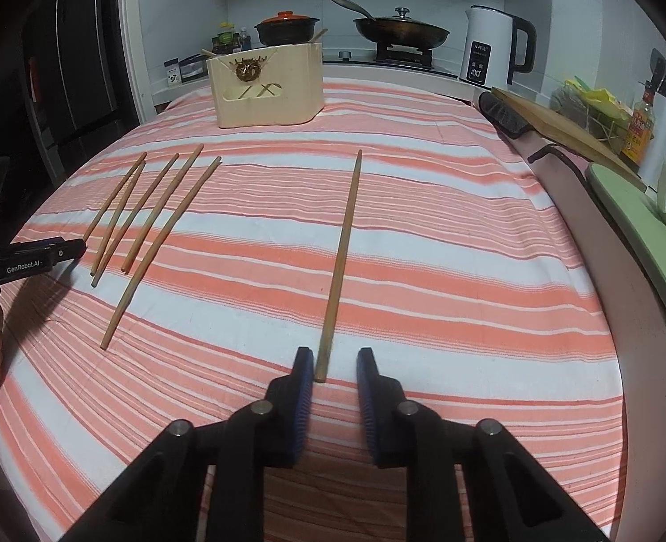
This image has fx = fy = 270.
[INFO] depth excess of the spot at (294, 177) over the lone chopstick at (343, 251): 66 millimeters.
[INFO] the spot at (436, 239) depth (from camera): 181 millimeters.
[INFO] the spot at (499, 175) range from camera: 244 millimeters.
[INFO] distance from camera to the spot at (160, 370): 118 millimeters.
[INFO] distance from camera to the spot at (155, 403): 105 millimeters.
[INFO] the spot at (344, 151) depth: 279 millimeters.
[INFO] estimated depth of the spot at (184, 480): 42 millimeters.
